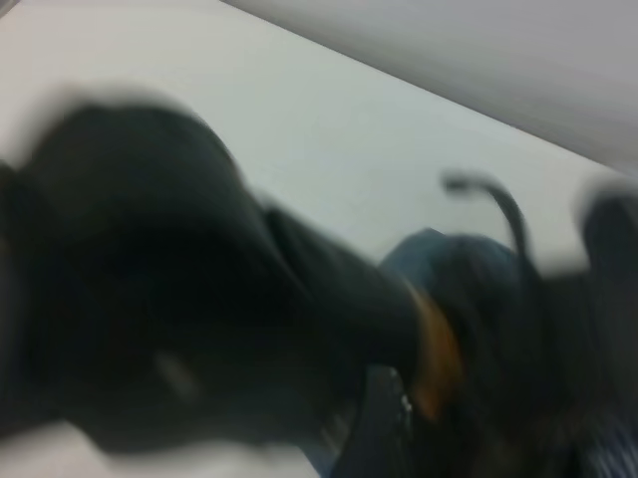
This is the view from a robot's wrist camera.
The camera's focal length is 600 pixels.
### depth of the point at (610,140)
58.9 centimeters

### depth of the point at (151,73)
72.3 centimeters

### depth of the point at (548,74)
57.8 centimeters

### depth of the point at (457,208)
56.8 centimeters

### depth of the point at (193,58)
72.3 centimeters

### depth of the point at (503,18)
56.0 centimeters

